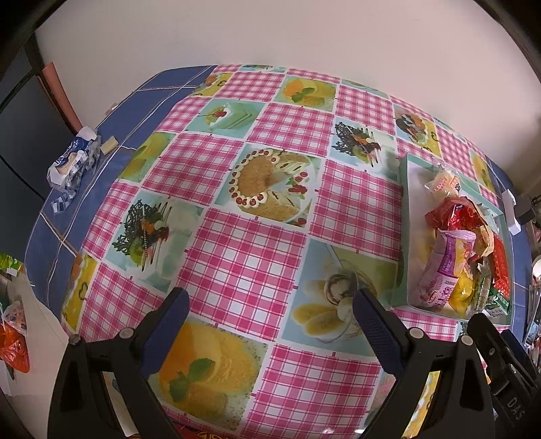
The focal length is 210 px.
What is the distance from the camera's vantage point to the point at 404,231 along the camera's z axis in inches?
8.31

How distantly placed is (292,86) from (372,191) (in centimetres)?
28.2

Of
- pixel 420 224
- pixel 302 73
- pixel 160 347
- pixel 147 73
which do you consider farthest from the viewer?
pixel 147 73

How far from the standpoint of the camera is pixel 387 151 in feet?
0.95

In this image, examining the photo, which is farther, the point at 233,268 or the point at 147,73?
the point at 147,73

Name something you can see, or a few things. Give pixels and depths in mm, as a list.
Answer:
- tablecloth [243,257]: 222 mm
- tray [404,216]: 223 mm

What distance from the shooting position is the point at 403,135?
307 mm

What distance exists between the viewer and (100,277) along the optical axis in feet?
0.67

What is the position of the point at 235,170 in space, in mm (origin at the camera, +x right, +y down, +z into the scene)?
(-45, -82, 268)

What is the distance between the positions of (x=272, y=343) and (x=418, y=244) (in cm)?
21.6

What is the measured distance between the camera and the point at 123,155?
294 millimetres

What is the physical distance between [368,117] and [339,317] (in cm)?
35.5

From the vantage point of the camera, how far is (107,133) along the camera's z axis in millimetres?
336

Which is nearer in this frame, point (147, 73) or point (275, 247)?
point (275, 247)

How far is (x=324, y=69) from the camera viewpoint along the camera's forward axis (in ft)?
1.20

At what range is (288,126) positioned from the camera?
0.31 meters

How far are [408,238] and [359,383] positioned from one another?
16.8 cm

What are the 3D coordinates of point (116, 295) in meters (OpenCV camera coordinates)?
(-0.190, 0.079, 0.198)
